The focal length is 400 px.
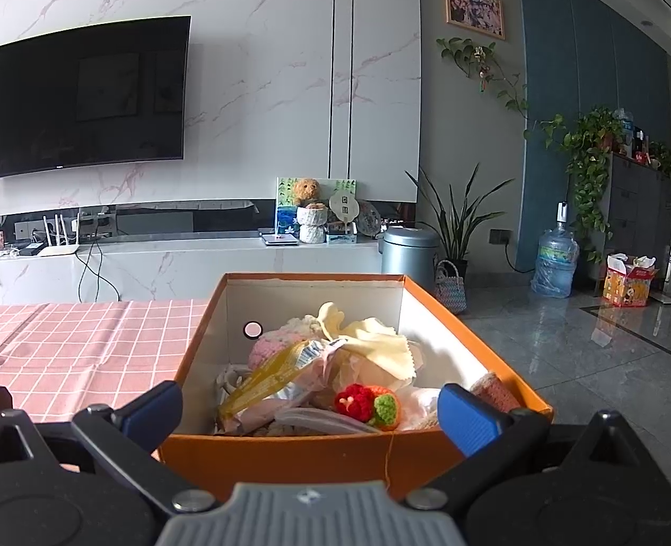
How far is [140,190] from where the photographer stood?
65.86 inches

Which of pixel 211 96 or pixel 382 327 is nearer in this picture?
pixel 382 327

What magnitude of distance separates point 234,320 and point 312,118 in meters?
1.580

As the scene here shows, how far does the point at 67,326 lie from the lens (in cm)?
51.8

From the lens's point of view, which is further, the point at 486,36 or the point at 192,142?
the point at 486,36

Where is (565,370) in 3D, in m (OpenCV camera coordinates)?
(0.887, 0.360, 1.313)

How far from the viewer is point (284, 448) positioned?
167 millimetres

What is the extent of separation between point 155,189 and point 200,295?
0.558 metres

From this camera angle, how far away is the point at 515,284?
2.359 m

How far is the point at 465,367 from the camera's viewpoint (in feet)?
0.989

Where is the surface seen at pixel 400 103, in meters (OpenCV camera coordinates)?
(0.342, -0.870, 1.900)

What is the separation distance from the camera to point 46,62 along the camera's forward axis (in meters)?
1.284

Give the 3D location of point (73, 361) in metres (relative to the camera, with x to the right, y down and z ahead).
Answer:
(-0.327, 0.108, 0.413)

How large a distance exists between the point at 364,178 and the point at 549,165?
4.161 ft

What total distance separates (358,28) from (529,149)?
4.052ft

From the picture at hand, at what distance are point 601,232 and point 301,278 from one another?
8.040 ft

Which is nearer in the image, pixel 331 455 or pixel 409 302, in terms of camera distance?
pixel 331 455

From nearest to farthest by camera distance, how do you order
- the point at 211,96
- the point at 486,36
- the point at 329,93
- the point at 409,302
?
the point at 409,302
the point at 211,96
the point at 329,93
the point at 486,36

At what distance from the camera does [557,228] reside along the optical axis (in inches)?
87.83

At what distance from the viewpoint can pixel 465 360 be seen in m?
0.305

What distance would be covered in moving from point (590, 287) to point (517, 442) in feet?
9.201

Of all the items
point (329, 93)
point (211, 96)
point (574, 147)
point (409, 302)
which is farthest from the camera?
point (574, 147)

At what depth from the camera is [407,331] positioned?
17.75 inches
